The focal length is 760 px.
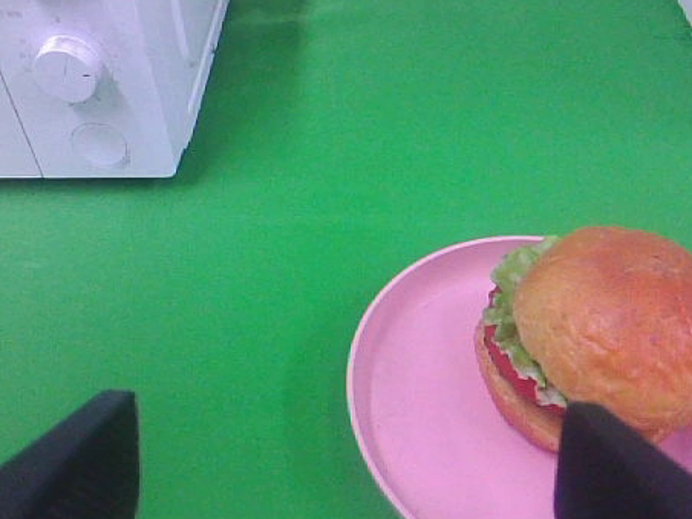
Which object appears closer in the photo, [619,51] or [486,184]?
[486,184]

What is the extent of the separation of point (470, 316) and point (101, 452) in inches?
14.40

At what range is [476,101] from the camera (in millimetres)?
603

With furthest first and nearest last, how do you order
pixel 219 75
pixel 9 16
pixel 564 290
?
pixel 219 75 > pixel 9 16 > pixel 564 290

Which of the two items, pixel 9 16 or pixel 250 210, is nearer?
pixel 9 16

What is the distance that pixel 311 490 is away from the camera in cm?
38.3

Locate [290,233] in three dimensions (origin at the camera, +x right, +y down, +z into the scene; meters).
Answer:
(-0.037, -0.017, 0.509)

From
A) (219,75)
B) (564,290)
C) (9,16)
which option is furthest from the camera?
(219,75)

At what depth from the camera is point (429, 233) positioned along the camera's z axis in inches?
19.86

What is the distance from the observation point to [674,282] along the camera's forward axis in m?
0.34

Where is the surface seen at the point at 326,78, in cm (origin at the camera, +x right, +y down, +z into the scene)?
(-1.6, -15.0, 63.4)

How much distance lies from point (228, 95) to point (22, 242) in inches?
7.97

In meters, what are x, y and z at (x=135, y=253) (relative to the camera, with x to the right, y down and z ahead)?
(-0.137, -0.004, 0.503)

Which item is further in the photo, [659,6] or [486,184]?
[659,6]

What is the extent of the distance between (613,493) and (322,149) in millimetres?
485

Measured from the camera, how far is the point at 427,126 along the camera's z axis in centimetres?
58.4

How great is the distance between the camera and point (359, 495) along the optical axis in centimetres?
38.0

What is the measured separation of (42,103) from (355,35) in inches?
11.49

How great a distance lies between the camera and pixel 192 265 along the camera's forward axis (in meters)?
0.49

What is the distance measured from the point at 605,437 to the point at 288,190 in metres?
0.45

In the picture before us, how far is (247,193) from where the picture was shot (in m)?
0.54

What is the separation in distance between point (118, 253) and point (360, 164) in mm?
180

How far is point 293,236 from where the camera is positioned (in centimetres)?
50.7
